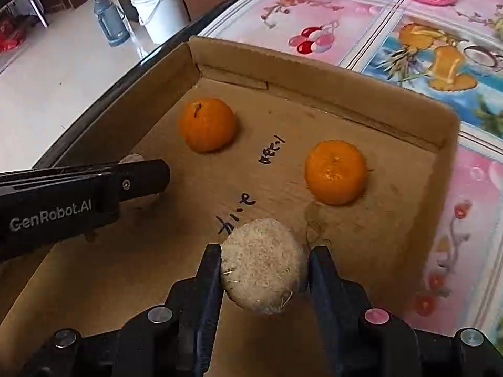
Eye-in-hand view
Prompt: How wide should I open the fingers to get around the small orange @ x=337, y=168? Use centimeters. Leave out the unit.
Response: 3.1

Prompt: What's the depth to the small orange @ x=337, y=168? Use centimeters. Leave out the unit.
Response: 15.6

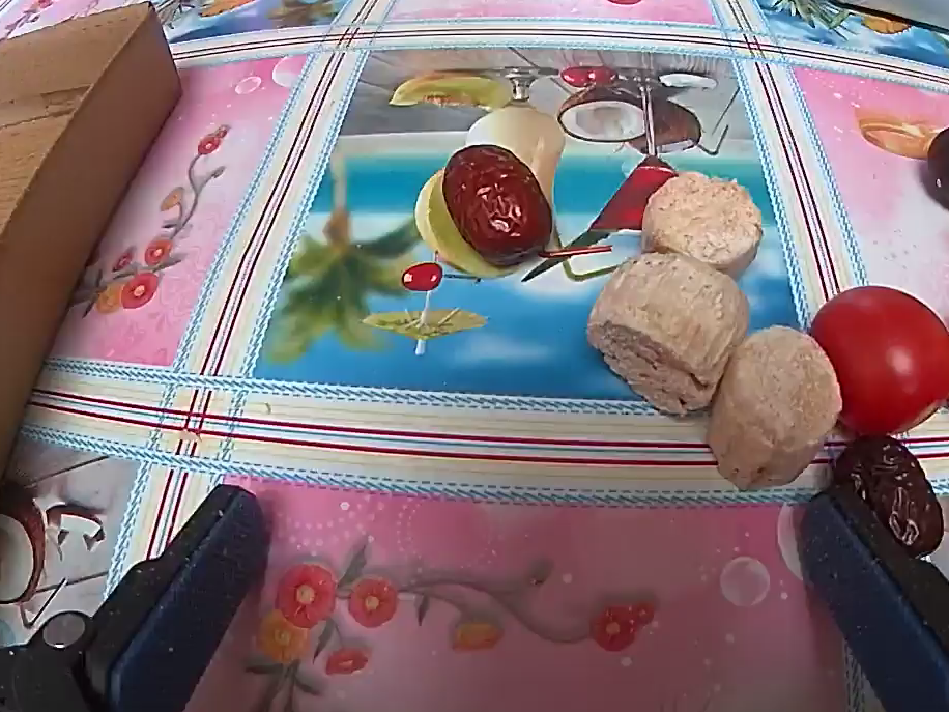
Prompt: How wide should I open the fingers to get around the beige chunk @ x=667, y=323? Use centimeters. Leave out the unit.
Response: 2.6

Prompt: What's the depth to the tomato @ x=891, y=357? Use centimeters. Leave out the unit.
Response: 10.6

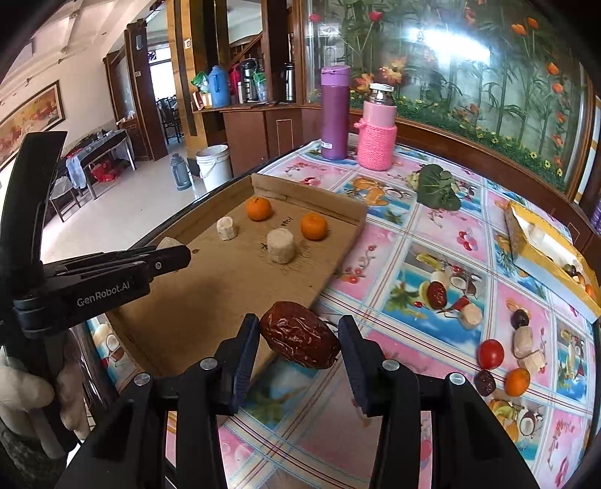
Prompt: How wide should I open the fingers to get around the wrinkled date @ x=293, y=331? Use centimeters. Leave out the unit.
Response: 2.7

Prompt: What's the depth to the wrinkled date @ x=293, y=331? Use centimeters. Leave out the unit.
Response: 10.8

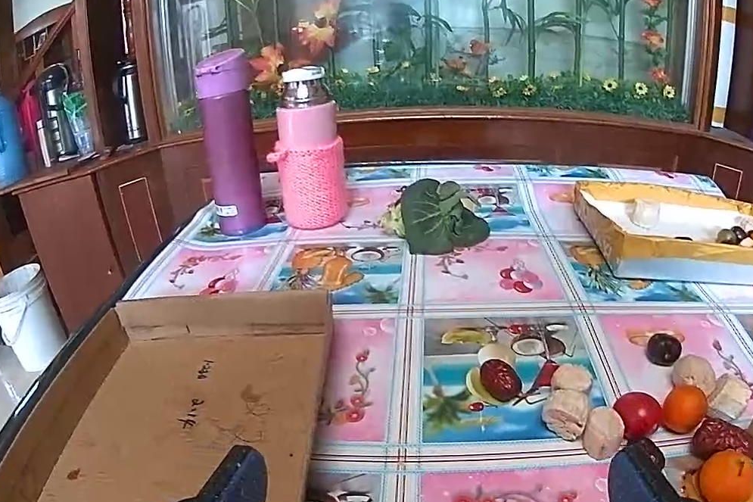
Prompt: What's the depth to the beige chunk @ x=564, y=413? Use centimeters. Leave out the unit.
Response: 26.0

